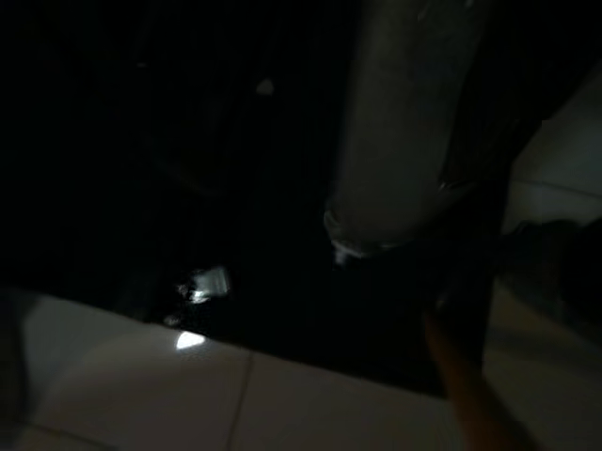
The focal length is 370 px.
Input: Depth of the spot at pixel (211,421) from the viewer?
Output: 55 centimeters
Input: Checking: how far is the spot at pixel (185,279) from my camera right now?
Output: 58 centimeters
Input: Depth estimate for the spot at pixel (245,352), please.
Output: 57 centimeters
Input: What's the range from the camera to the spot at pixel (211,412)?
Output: 55 centimeters
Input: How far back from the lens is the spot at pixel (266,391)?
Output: 55 centimeters
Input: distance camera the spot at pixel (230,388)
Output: 56 centimeters
